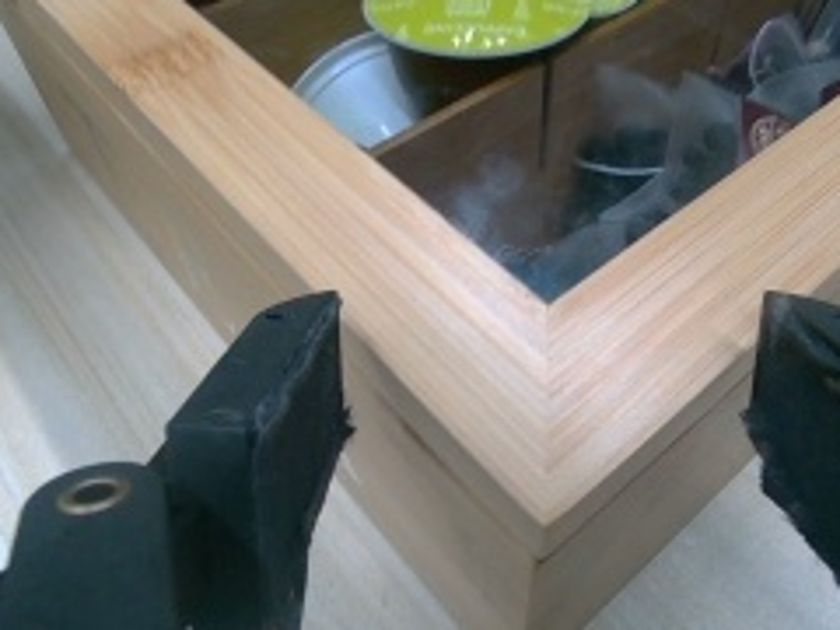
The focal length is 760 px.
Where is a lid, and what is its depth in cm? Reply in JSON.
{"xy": [463, 5], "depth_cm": 17.3}
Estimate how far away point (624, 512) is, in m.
0.12
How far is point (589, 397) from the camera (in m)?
0.10
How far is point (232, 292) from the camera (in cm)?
16.3
